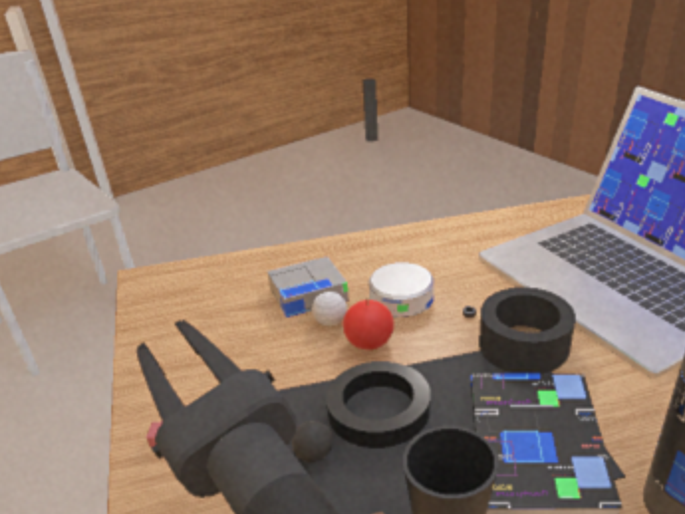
how much behind the cup at (449, 473) is the spot at pixel (622, 284)
Use mm. 311 mm
how much behind the spot at pixel (271, 407) is the spot at pixel (646, 511)
Use mm. 112 mm
how much behind the spot at pixel (572, 385) is the spot at pixel (78, 397)
Use mm. 1455 mm
how much behind the spot at pixel (411, 493) is the spot at pixel (572, 364)
Use mm. 252 mm
Taking depth into account, what's the distance between the cup at (449, 473) and the spot at pixel (271, 407), in mm? 188 mm
